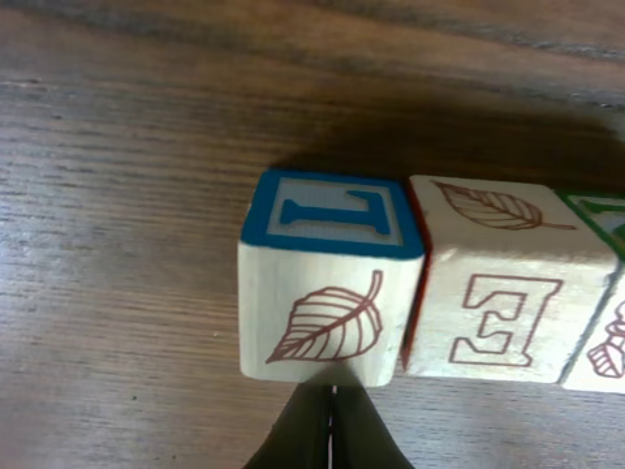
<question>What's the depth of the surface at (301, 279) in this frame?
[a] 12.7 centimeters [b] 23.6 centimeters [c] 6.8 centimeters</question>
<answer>[c]</answer>
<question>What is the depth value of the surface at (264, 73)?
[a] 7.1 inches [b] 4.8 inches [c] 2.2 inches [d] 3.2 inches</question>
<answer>[d]</answer>
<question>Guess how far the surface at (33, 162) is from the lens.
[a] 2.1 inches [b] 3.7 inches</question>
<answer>[b]</answer>
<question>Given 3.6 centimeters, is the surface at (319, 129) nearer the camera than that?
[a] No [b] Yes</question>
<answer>[a]</answer>
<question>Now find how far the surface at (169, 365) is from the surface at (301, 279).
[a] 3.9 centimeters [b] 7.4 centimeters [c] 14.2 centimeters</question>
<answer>[b]</answer>
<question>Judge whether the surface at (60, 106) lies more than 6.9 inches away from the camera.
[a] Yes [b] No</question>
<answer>[b]</answer>
